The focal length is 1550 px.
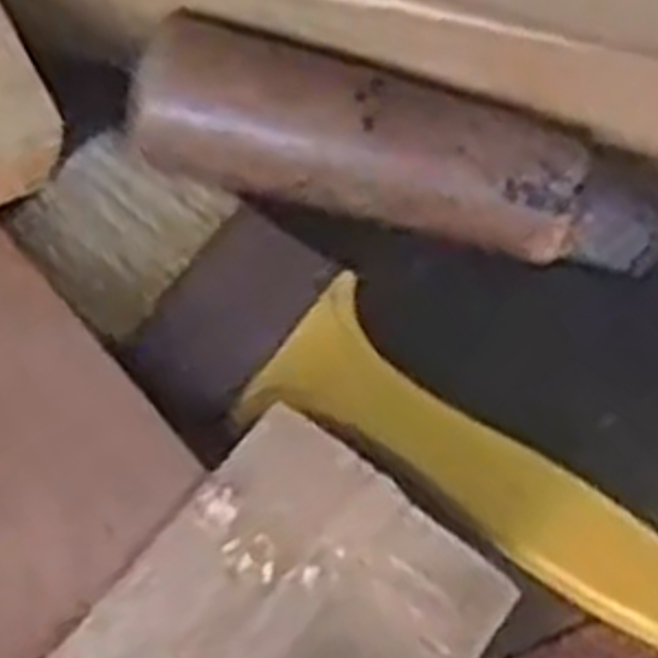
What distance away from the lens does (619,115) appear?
33.5cm

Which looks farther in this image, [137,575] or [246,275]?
[246,275]

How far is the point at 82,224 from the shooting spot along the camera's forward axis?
1.082 feet

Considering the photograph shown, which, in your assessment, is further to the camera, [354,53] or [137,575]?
[354,53]

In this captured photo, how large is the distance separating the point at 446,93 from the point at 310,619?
0.392ft

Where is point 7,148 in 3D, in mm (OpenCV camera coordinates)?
(-64, -36, 307)

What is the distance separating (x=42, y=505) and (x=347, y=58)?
0.117 meters

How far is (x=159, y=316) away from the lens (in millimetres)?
327

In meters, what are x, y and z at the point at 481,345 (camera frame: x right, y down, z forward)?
(0.034, 0.004, 0.344)

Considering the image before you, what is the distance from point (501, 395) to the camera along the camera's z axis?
0.345 metres

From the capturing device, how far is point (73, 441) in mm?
296

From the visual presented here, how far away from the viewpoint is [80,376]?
0.998 feet

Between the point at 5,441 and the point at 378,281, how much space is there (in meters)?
0.095

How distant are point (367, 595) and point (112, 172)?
0.370 feet

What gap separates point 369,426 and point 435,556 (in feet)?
0.136

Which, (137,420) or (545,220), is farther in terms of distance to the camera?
(545,220)

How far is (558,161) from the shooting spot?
0.332m

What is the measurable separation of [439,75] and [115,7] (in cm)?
7.3

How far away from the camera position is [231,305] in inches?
13.05

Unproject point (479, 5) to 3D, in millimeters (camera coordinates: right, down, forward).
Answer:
(31, -68, 323)

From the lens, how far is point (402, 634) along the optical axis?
10.95 inches
